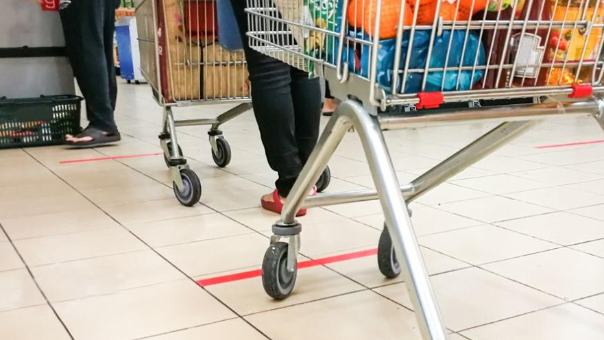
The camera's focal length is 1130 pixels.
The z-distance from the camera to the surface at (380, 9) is 5.7 ft.
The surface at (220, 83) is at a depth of 10.5 ft.
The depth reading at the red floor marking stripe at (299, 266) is 8.4 ft.
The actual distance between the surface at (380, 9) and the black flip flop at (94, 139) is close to 8.9 ft.
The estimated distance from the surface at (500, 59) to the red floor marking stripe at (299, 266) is 2.9 ft.
